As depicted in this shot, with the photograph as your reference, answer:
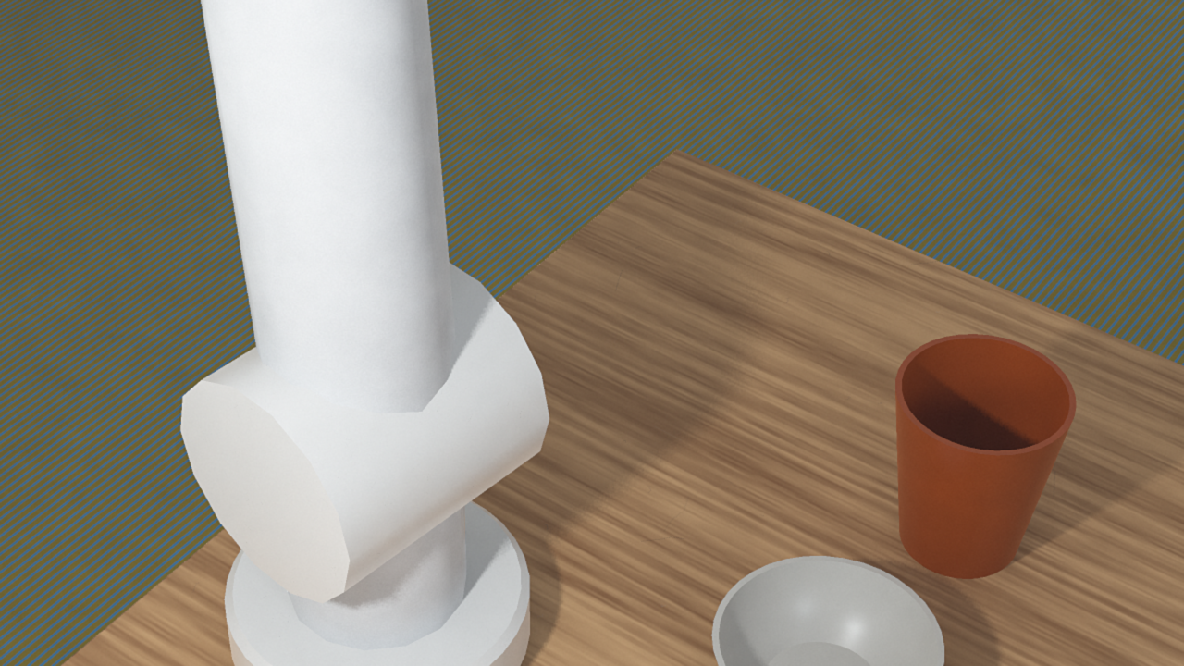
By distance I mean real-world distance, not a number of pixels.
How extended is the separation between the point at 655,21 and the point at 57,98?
0.854 m

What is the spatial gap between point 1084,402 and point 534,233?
1604mm

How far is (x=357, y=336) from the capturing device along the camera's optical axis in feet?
2.726

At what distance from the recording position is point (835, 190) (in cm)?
277.2

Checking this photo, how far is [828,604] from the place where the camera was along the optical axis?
0.997 m

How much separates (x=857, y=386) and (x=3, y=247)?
1.757m

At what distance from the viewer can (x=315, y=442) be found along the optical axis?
840 mm

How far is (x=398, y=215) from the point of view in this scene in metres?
0.805

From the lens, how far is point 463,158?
9.221ft

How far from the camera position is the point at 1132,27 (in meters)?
3.084

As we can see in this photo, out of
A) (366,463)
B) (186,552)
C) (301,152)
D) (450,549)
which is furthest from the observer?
(186,552)

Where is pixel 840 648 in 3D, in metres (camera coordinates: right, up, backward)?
(0.117, -0.149, -0.993)

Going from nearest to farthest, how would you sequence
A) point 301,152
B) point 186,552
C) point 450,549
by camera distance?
1. point 301,152
2. point 450,549
3. point 186,552

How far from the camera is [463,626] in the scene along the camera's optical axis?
0.958 meters

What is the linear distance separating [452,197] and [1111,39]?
3.333ft

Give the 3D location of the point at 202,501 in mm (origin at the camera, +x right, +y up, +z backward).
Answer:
(-429, -186, -2320)

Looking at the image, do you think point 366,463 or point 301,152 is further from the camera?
point 366,463

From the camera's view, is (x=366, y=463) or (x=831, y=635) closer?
(x=366, y=463)

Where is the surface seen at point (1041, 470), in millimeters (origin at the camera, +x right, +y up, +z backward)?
(209, -64, -982)

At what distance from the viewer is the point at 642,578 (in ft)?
3.378

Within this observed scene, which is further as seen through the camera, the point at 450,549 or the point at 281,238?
the point at 450,549

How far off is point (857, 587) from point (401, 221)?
12.42 inches

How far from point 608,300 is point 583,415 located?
9.7 centimetres
